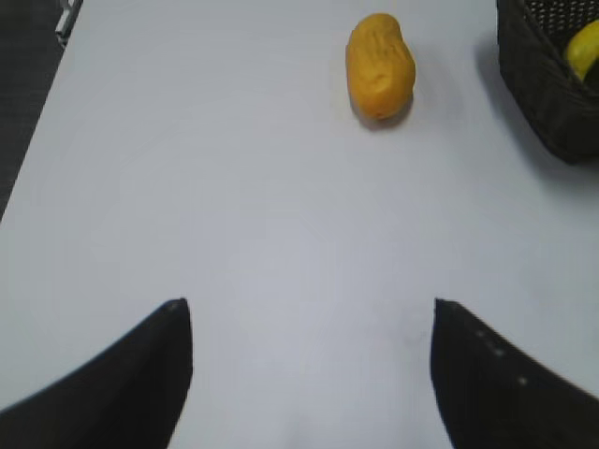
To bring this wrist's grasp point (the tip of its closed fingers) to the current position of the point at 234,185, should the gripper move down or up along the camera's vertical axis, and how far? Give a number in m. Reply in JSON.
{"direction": "up", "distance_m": 0.056}

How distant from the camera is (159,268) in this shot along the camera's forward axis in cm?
39.7

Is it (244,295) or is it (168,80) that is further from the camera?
(168,80)

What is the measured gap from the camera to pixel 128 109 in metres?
0.490

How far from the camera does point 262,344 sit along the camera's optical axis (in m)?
0.358

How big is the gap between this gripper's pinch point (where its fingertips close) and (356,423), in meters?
0.240

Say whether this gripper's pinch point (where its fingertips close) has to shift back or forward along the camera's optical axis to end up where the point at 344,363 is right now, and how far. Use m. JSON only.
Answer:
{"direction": "forward", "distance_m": 0.226}

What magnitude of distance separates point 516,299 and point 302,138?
0.235 metres

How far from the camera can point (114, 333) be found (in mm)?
373

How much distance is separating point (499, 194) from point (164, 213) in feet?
0.985

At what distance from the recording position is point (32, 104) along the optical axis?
152.3 centimetres

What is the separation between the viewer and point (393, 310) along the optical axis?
0.362m

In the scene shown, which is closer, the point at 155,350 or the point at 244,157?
the point at 155,350

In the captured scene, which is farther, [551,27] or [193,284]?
[551,27]

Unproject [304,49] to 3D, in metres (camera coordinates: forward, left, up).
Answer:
(0.510, -0.003, 0.179)

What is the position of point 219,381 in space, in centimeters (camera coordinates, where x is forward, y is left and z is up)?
(34.8, 6.2, -12.9)

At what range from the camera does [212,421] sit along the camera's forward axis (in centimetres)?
33.5

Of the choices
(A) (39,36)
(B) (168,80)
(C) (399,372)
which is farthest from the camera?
(A) (39,36)

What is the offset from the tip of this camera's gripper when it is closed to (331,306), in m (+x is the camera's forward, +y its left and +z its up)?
(0.248, -0.022, -0.044)

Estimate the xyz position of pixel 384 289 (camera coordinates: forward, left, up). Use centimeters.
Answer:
(37.1, -6.6, -6.3)

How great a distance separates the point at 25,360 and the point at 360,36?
1.330 feet

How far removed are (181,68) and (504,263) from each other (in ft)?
1.261

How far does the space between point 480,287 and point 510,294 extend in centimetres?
2.2

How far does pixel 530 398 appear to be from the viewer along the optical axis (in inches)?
2.95

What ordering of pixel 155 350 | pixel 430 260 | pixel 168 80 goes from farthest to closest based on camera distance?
pixel 168 80, pixel 430 260, pixel 155 350

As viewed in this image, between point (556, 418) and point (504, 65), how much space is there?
432mm

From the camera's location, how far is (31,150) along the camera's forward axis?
0.474m
